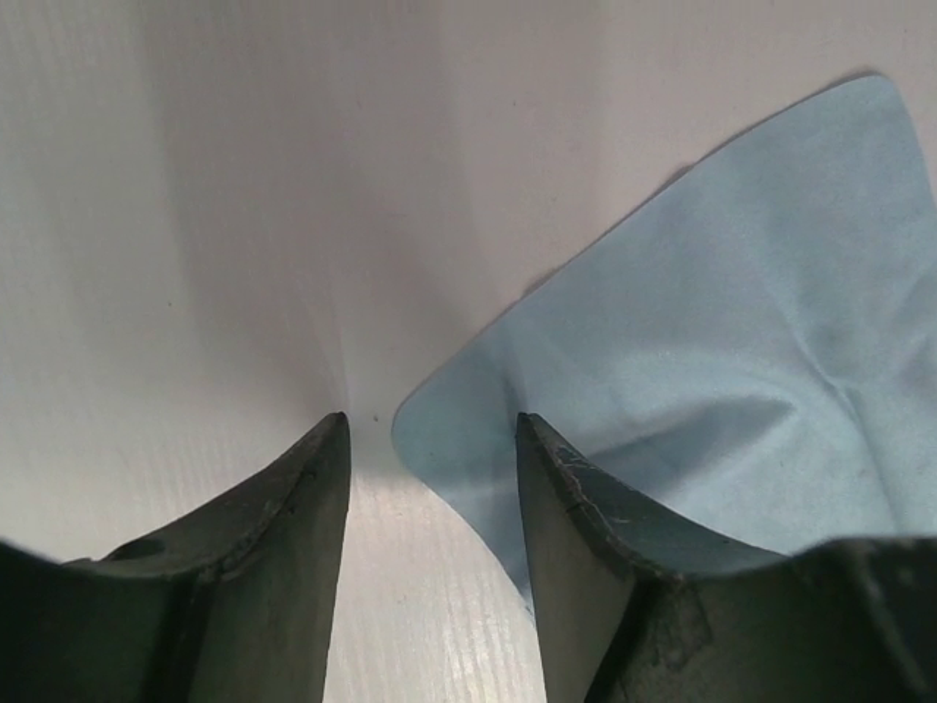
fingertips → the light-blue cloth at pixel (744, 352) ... 3.0 inches
